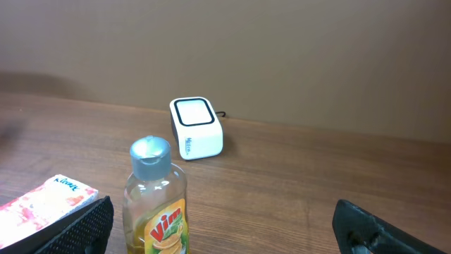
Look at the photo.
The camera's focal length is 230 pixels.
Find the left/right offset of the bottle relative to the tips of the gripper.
left 57 millimetres
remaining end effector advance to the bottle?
71 millimetres
